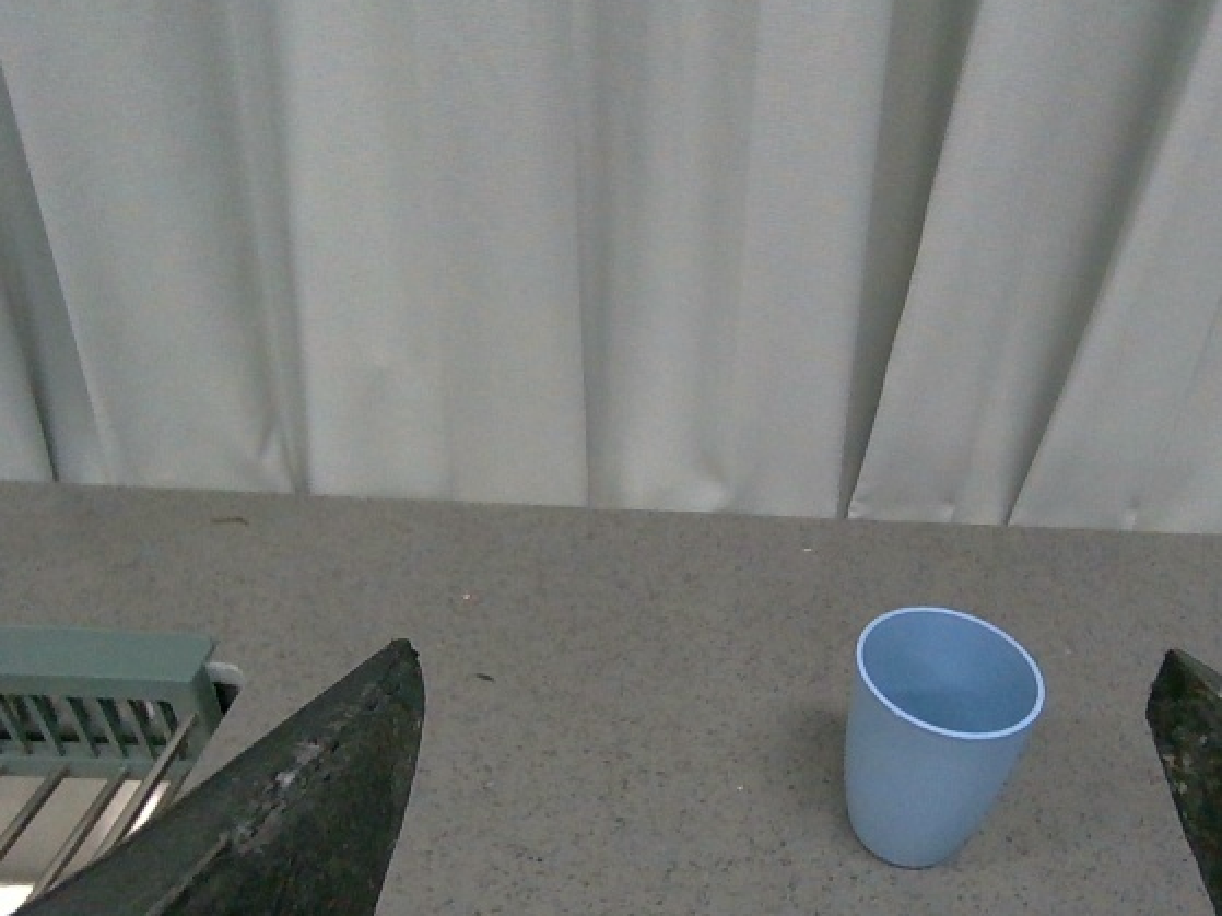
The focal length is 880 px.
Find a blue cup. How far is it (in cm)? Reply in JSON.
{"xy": [943, 733], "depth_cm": 33.8}
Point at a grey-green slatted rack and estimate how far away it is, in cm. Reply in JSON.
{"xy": [99, 702], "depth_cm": 48.3}
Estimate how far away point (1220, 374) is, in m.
0.615
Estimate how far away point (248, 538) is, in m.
0.598
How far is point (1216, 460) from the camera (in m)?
0.650
